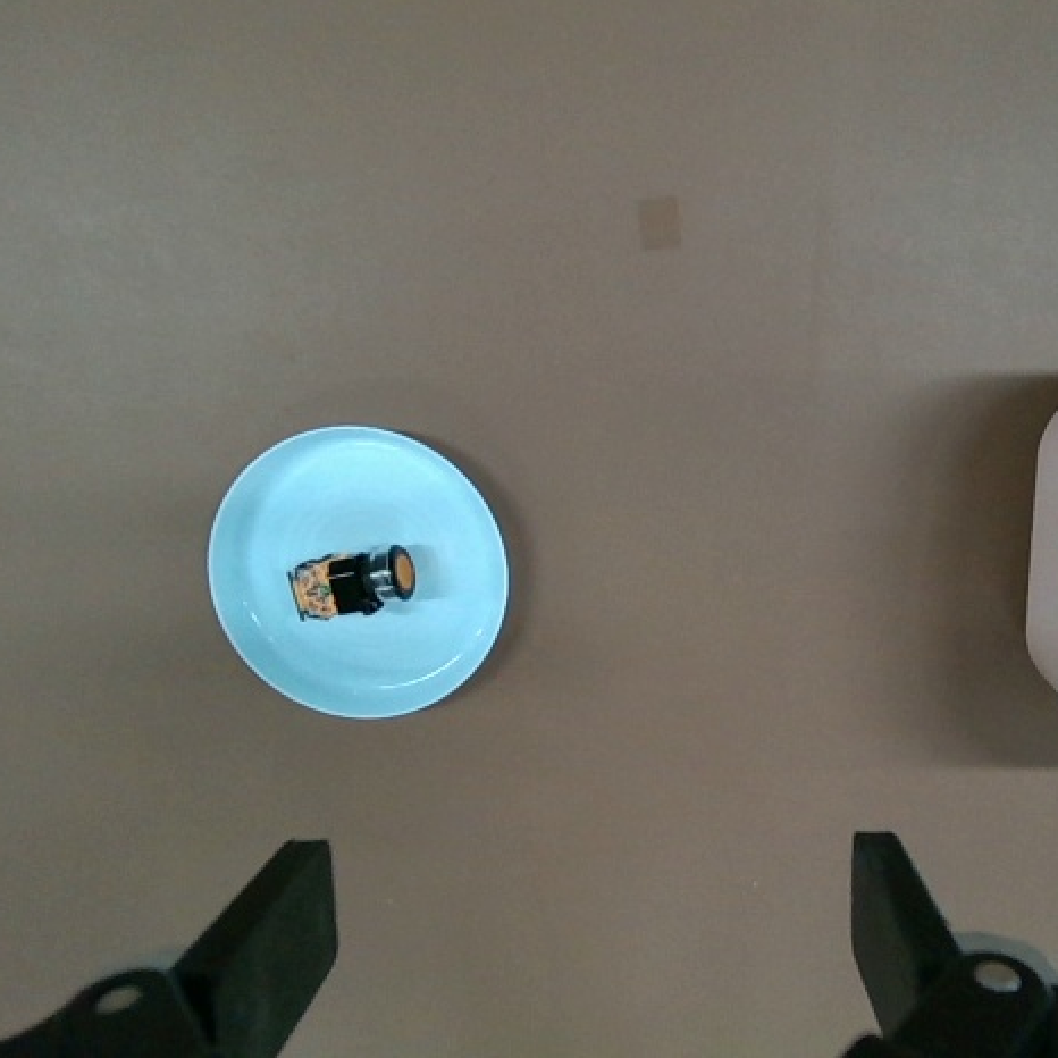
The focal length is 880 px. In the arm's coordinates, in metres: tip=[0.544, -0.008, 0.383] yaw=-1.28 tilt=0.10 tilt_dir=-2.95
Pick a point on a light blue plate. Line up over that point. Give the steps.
Light blue plate: pixel (341, 489)
Where the gripper would land: (644, 504)
Offset right in the image ≈ -0.188 m
Offset up in the image ≈ 0.013 m
Image right, in the arm's axes = (cos(yaw), sin(yaw)) = (cos(-1.28), sin(-1.28)) = (0.287, -0.958)
Image up, in the arm's axes = (-sin(yaw), cos(yaw)) = (0.958, 0.287)
Move = offset right × image right + offset up × image up = -0.188 × (0.287, -0.958) + 0.013 × (0.958, 0.287) = (-0.042, 0.184) m
Target = tip + move = (0.544, -0.008) + (-0.042, 0.184) = (0.502, 0.176) m
Distance to move = √((-0.042)² + 0.184²) = 0.189 m
Already lined up (within 0.02 m)? 0.189 ≥ 0.02, so no
